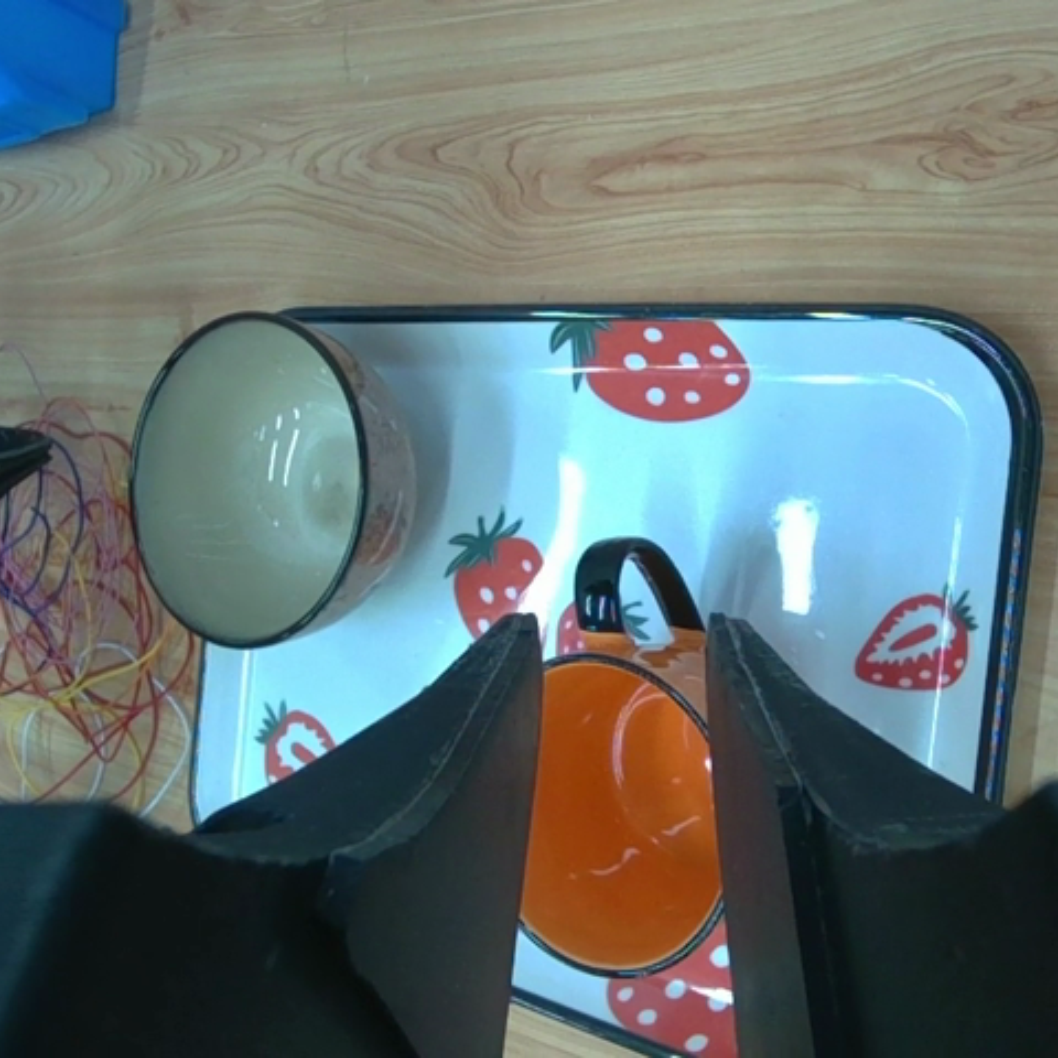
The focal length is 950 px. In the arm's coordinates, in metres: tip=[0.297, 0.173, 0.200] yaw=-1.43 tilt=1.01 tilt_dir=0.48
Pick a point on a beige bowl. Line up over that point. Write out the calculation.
Beige bowl: at (272, 450)
Going straight down, the gripper lands at: (886, 601)
Gap right in the picture: about -0.259 m
Gap up in the picture: about 0.062 m
Picture right, in the arm's axes = (cos(yaw), sin(yaw)) = (cos(-1.43), sin(-1.43)) = (0.140, -0.990)
Picture up, in the arm's axes = (-sin(yaw), cos(yaw)) = (0.990, 0.140)
Move = gap right * picture right + gap up * picture up = -0.259 * (0.140, -0.990) + 0.062 * (0.990, 0.140) = (0.025, 0.265) m
Goal = tip + move = (0.297, 0.173) + (0.025, 0.265) = (0.322, 0.438) m
Length of the move = sqrt(0.025^2 + 0.265^2) = 0.266 m
Lined up before the move (within 0.02 m)? 0.266 >= 0.02, so no
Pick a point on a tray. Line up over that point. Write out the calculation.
Tray: at (827, 483)
Going straight down, the gripper lands at: (886, 601)
Gap right in the picture: about -0.019 m
Gap up in the picture: about 0.040 m
Picture right, in the arm's axes = (cos(yaw), sin(yaw)) = (cos(-1.43), sin(-1.43)) = (0.140, -0.990)
Picture up, in the arm's axes = (-sin(yaw), cos(yaw)) = (0.990, 0.140)
Move = gap right * picture right + gap up * picture up = -0.019 * (0.140, -0.990) + 0.040 * (0.990, 0.140) = (0.037, 0.024) m
Goal = tip + move = (0.297, 0.173) + (0.037, 0.024) = (0.334, 0.197) m
Length of the move = sqrt(0.037^2 + 0.024^2) = 0.044 m
Lined up before the move (within 0.02 m)? 0.044 >= 0.02, so no
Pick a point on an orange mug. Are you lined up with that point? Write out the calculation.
Orange mug: at (624, 849)
Going straight down, the gripper lands at: (886, 601)
Gap right in the picture: about -0.084 m
Gap up in the picture: about -0.086 m
Picture right, in the arm's axes = (cos(yaw), sin(yaw)) = (cos(-1.43), sin(-1.43)) = (0.140, -0.990)
Picture up, in the arm's axes = (-sin(yaw), cos(yaw)) = (0.990, 0.140)
Move = gap right * picture right + gap up * picture up = -0.084 * (0.140, -0.990) + (-0.086) * (0.990, 0.140) = (-0.097, 0.071) m
Goal = tip + move = (0.297, 0.173) + (-0.097, 0.071) = (0.200, 0.244) m
Length of the move = sqrt((-0.097)^2 + 0.071^2) = 0.120 m
Lined up (within 0.02 m)? 0.120 >= 0.02, so no
